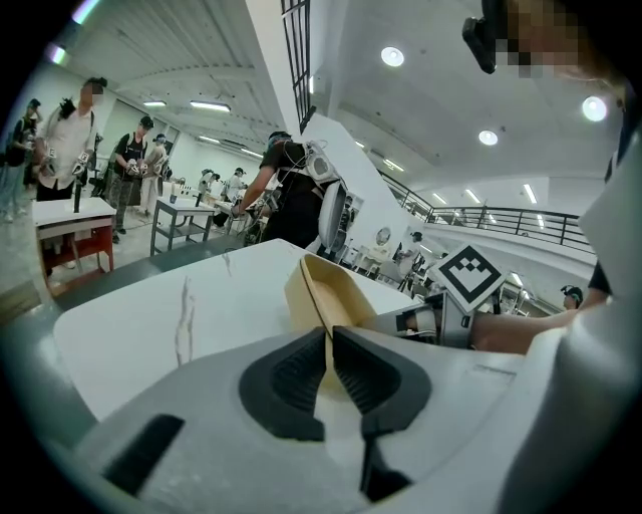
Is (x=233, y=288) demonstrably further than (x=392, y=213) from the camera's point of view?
No

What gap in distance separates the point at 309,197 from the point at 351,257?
3.37m

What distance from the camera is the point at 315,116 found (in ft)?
11.32

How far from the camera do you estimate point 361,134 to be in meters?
6.16

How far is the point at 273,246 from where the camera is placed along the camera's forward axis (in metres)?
0.53

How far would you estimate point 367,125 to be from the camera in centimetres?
544.9

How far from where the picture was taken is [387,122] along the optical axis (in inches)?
187.21

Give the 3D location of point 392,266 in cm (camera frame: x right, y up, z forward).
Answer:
(116.1, -18.9, 243.1)

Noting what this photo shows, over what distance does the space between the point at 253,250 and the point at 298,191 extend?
2.126ft

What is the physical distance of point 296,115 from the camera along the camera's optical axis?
8.641 ft

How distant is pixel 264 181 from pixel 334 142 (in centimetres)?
382.7

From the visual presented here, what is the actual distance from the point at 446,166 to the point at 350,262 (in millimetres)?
6310

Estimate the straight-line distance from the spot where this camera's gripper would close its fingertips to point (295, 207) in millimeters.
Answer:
923

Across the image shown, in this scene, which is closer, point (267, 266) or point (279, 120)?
point (267, 266)

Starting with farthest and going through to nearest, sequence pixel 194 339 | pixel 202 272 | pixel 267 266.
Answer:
pixel 267 266, pixel 202 272, pixel 194 339

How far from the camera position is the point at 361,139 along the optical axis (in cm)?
652.7

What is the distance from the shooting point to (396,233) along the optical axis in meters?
4.45

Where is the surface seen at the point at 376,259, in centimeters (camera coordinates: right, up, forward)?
(150.6, -11.8, 420.3)

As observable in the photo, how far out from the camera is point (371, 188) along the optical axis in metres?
3.91

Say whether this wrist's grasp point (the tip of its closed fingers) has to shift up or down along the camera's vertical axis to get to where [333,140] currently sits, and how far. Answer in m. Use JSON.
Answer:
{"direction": "up", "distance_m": 3.214}

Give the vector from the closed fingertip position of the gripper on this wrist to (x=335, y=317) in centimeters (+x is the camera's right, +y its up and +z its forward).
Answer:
(1.4, -6.7, 16.9)

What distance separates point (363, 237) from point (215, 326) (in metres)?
4.24

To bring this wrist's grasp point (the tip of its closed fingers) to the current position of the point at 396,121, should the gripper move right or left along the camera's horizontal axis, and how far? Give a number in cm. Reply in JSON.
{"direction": "right", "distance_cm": 284.9}

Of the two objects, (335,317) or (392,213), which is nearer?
(335,317)

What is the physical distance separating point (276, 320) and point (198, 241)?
8.347 ft

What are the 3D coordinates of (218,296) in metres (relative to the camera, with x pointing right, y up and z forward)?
(-0.151, -0.059, 0.187)

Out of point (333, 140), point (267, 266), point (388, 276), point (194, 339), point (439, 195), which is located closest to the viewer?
point (194, 339)
